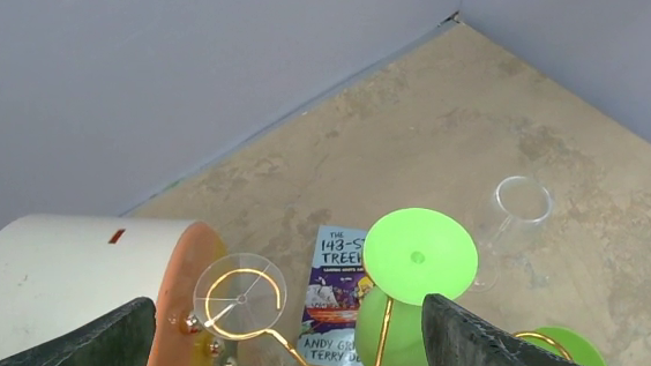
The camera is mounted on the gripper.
Suppose a depth-based mist overlay is applied to the picture. Which of the book or the disc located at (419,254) would be hidden less by the mist?
The disc
Does the disc miss out on being the more distant of it and the book from the lens?
Yes
